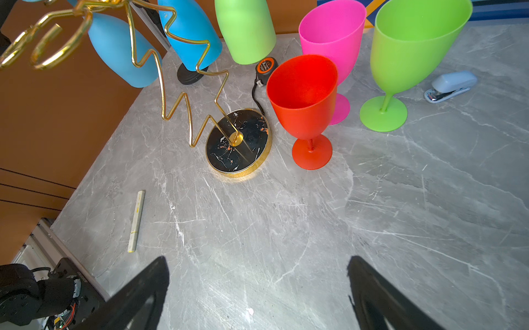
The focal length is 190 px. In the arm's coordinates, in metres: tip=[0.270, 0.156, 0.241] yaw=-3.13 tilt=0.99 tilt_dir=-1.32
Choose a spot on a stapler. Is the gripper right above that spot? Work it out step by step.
Stapler: pixel (450, 85)
Where the gripper would land: (309, 266)
Error right in the picture ≈ 0.246 m
Error up in the picture ≈ 0.236 m
Picture right, in the arm's axes = (cos(yaw), sin(yaw)) = (cos(-3.13), sin(-3.13)) = (-1.000, -0.012)
Picture up, in the arm's axes = (-sin(yaw), cos(yaw)) = (0.012, -1.000)
Move = error right · picture right + error up · picture up = 0.246 · (-1.000, -0.012) + 0.236 · (0.012, -1.000) = (-0.243, -0.239) m
Goal = tip + move = (0.270, 0.156) + (-0.243, -0.239) = (0.027, -0.083) m
Length of the move = √((-0.243)² + (-0.239)²) = 0.341 m
Lined up (within 0.02 m)? 0.341 ≥ 0.02, so no
